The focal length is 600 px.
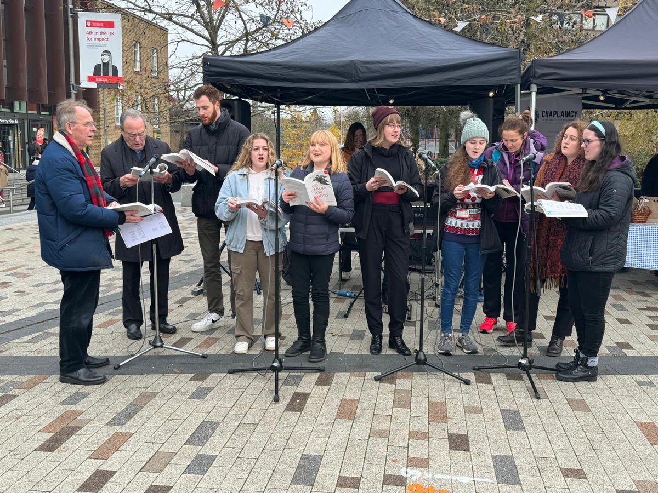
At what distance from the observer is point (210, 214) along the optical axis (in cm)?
557

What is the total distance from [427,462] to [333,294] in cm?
402

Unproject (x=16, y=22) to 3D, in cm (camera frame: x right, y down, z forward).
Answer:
(-1265, -909, 2434)

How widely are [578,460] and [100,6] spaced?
48.9ft

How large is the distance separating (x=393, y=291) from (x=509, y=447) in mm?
1807

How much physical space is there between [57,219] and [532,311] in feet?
12.7

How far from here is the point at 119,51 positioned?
13688 mm

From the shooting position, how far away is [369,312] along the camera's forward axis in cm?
510

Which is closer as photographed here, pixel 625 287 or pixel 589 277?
pixel 589 277

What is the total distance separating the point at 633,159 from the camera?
18.3 meters

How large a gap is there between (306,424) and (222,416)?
0.57 meters

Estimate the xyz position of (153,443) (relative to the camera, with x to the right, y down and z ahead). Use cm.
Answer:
(-103, 116, 354)

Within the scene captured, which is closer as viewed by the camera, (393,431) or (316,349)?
(393,431)

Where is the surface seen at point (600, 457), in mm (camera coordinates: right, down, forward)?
(1534, 1191, 3395)

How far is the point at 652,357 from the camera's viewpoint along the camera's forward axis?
16.7ft

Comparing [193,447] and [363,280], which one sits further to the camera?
[363,280]

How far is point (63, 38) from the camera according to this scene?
2778cm

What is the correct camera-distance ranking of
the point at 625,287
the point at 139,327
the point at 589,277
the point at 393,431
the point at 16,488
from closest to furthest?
the point at 16,488, the point at 393,431, the point at 589,277, the point at 139,327, the point at 625,287

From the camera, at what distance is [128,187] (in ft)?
17.1

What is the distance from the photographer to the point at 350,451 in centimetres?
345

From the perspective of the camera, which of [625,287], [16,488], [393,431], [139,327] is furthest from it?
[625,287]

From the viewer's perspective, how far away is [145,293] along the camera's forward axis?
23.5 ft

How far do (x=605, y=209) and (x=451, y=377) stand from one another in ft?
5.45
